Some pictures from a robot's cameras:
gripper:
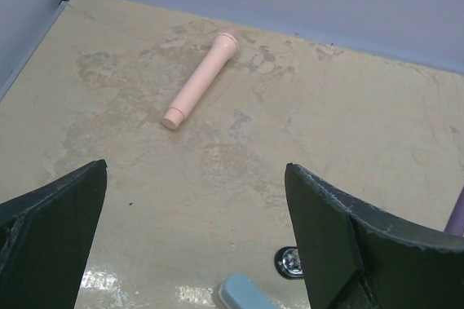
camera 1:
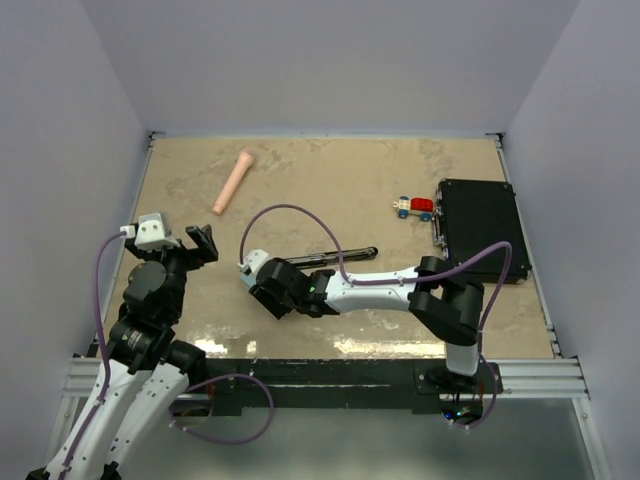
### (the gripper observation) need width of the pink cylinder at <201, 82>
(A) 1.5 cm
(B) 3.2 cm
B

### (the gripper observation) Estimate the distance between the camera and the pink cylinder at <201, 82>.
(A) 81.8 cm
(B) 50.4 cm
B

